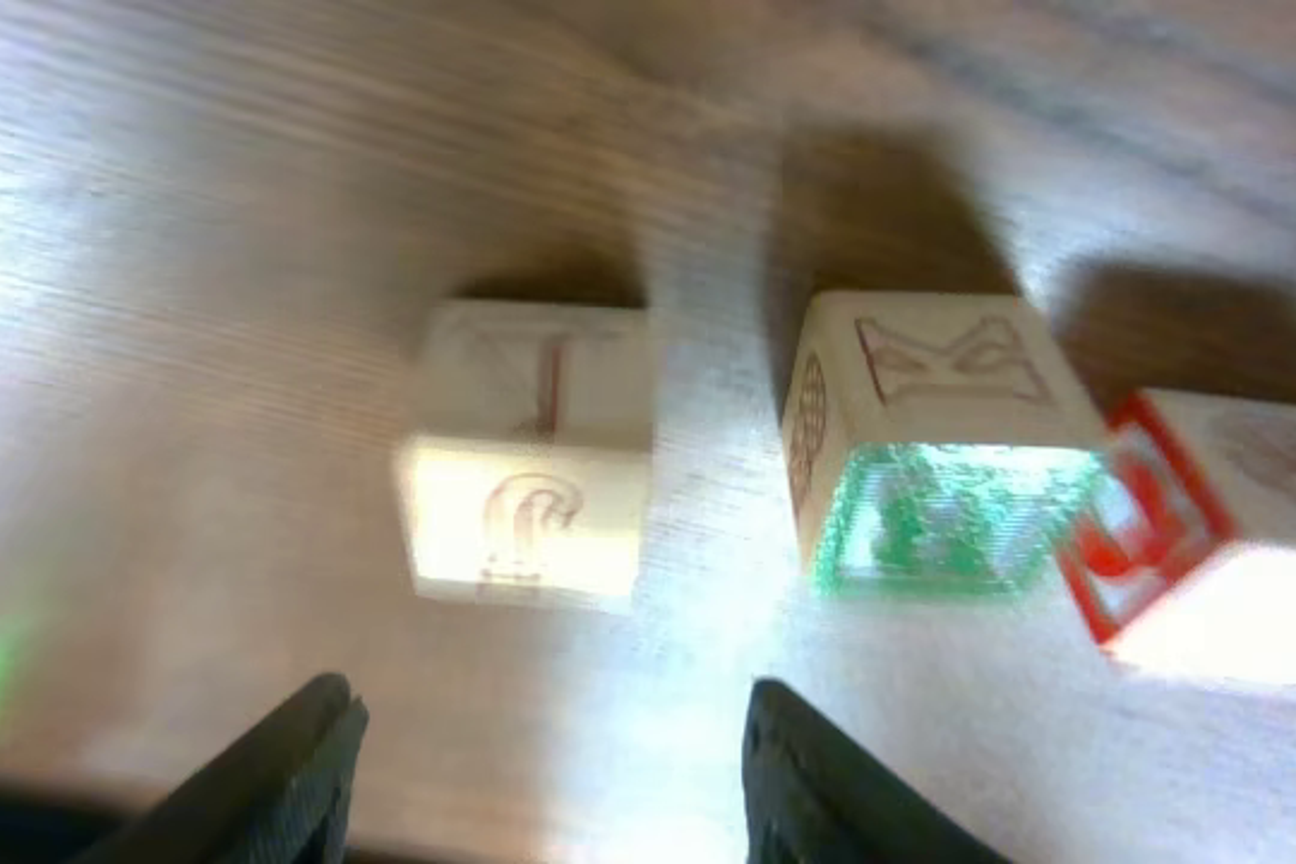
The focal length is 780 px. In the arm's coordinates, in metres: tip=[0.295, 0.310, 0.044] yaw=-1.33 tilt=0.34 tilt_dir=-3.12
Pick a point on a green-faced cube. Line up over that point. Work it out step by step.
Green-faced cube: at (949, 469)
Going straight down, the gripper lands at: (555, 591)
Gap right in the image: about 0.042 m
Gap up in the image: about 0.030 m
Image right, in the arm's axes = (cos(yaw), sin(yaw)) = (cos(-1.33), sin(-1.33)) = (0.238, -0.971)
Image up, in the arm's axes = (-sin(yaw), cos(yaw)) = (0.971, 0.238)
Move = gap right * image right + gap up * image up = 0.042 * (0.238, -0.971) + 0.030 * (0.971, 0.238) = (0.039, -0.034) m
Goal = tip + move = (0.295, 0.310) + (0.039, -0.034) = (0.334, 0.276) m
Length of the move = sqrt(0.039^2 + (-0.034)^2) = 0.052 m
Lined up to begin with (within 0.02 m)? 0.052 >= 0.02, so no
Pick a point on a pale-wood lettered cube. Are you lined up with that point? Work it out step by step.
Pale-wood lettered cube: at (531, 483)
Going straight down, the gripper lands at: (555, 591)
Gap right in the image: about -0.003 m
Gap up in the image: about 0.020 m
Image right, in the arm's axes = (cos(yaw), sin(yaw)) = (cos(-1.33), sin(-1.33)) = (0.238, -0.971)
Image up, in the arm's axes = (-sin(yaw), cos(yaw)) = (0.971, 0.238)
Move = gap right * image right + gap up * image up = -0.003 * (0.238, -0.971) + 0.020 * (0.971, 0.238) = (0.019, 0.008) m
Goal = tip + move = (0.295, 0.310) + (0.019, 0.008) = (0.314, 0.318) m
Length of the move = sqrt(0.019^2 + 0.008^2) = 0.021 m
Lined up (within 0.02 m)? 0.021 >= 0.02, so no
